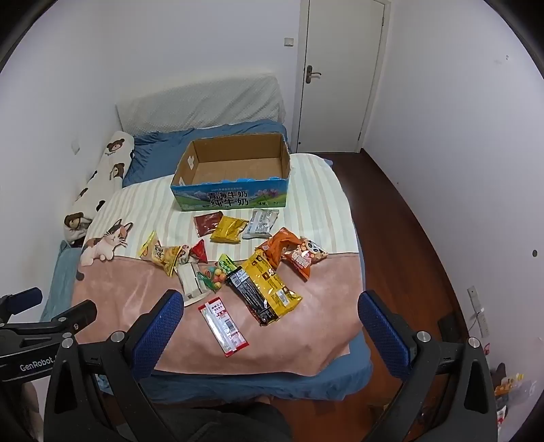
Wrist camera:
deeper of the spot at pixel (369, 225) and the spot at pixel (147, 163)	The spot at pixel (369, 225)
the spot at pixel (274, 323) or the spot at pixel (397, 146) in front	The spot at pixel (274, 323)
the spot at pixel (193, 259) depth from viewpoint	1.8 ft
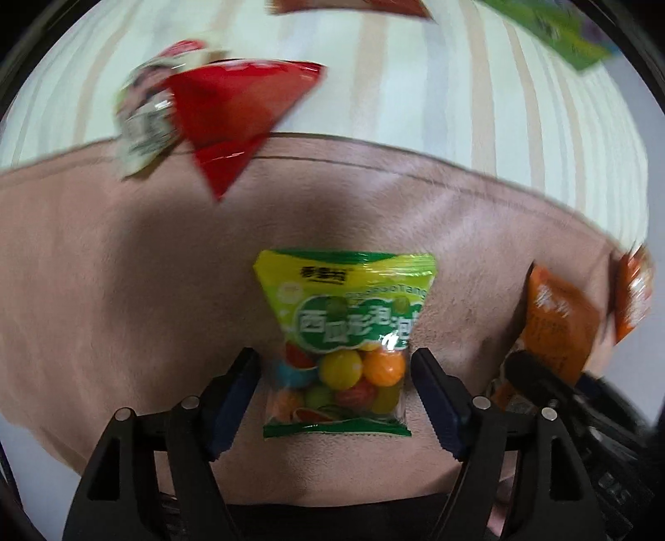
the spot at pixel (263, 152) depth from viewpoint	0.3 ft
